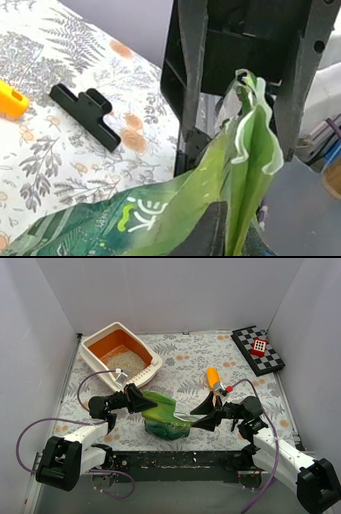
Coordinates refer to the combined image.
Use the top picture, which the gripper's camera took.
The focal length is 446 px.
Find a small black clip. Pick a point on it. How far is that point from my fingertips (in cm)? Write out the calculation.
Where the fingertips would meet: pixel (228, 214), depth ≈ 14.9 cm
Small black clip: pixel (89, 109), depth ≈ 50.7 cm
Forward = object depth − fingertip depth = 50.7 − 14.9 = 35.8 cm
Right of the fingertips ≈ -16.3 cm
Down from the fingertips ≈ -7.6 cm
Straight-line distance = √(forward² + right² + down²) = √(35.8² + (-16.3)² + (-7.6)²) = 40.1 cm
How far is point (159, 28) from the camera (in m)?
0.775
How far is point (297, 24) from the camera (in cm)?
31.9
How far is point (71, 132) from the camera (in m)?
0.504
